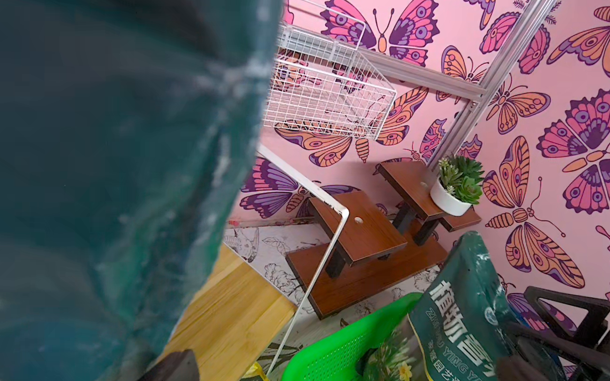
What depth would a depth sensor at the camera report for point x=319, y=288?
64.3 cm

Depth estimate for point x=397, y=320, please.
56.8 cm

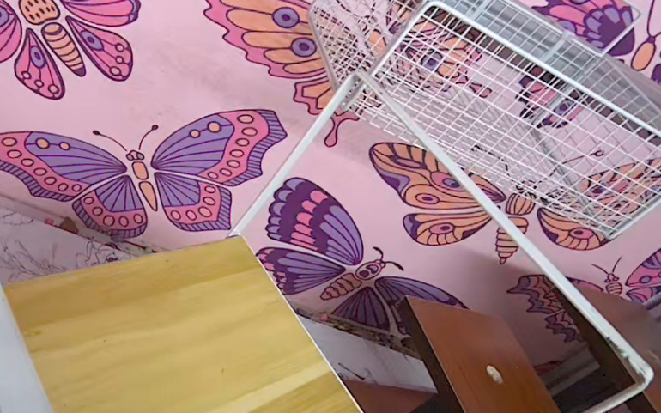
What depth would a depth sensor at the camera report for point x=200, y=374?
33.6 cm

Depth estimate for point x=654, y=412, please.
60.7 cm

